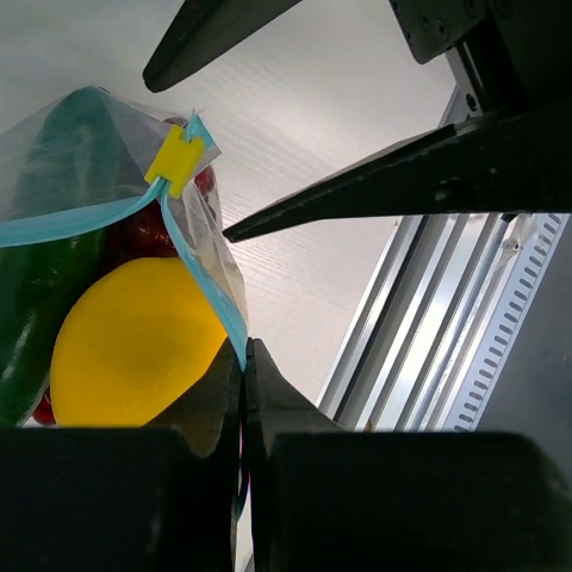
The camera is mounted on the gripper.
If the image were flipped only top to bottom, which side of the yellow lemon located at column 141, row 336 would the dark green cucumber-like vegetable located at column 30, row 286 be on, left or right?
left
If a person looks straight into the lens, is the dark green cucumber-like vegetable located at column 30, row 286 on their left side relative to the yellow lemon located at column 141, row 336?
no
